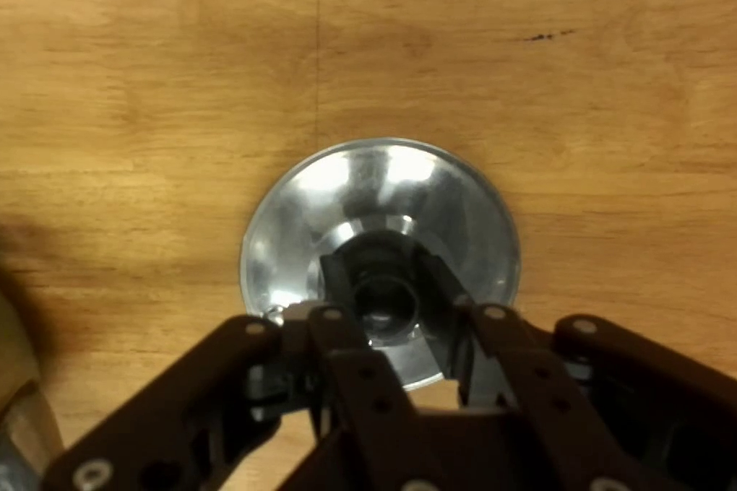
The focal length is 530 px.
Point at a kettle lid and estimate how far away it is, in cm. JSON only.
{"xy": [285, 238], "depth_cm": 18.2}
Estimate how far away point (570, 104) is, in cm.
17.2
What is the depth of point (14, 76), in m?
0.177
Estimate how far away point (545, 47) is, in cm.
16.7
